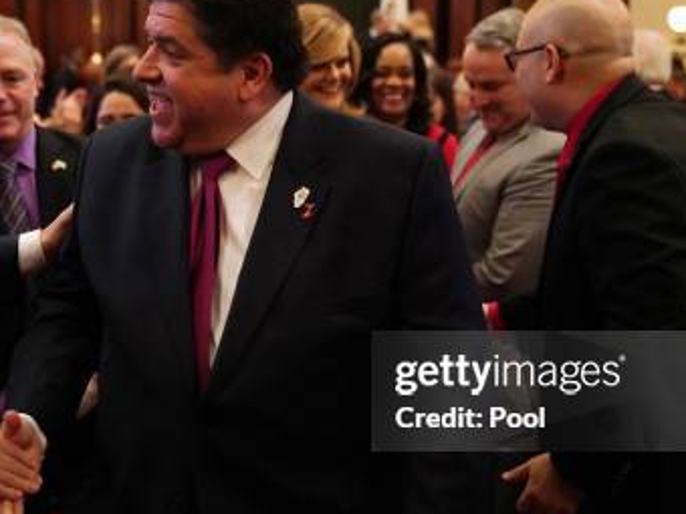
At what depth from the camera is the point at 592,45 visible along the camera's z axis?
2279 millimetres

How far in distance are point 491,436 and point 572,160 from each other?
63 cm

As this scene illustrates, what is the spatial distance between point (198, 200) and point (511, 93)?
1390 millimetres

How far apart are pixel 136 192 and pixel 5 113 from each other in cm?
89

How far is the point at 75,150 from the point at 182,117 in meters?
1.06

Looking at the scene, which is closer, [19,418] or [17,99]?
[19,418]

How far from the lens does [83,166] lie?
193cm

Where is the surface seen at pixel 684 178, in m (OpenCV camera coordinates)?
(0.65, -0.15, 2.05)

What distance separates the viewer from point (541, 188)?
2.82 m

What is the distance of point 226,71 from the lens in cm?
174

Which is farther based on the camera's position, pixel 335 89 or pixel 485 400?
pixel 335 89

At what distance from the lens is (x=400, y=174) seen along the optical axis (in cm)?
175

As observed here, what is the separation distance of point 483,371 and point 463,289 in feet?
0.74

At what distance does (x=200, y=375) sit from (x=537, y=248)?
1.31m

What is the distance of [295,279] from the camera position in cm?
170

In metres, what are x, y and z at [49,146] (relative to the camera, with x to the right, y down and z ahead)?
(-0.77, -0.29, 2.67)

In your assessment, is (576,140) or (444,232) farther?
(576,140)

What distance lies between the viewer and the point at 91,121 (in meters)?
4.07

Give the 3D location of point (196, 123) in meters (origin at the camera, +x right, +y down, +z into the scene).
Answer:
(-0.25, -0.23, 1.76)

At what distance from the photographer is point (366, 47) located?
3766 millimetres

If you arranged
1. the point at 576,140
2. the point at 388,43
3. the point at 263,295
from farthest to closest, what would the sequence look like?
the point at 388,43 > the point at 576,140 > the point at 263,295

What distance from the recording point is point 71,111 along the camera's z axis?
5275mm

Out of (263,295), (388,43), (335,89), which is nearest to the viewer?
(263,295)
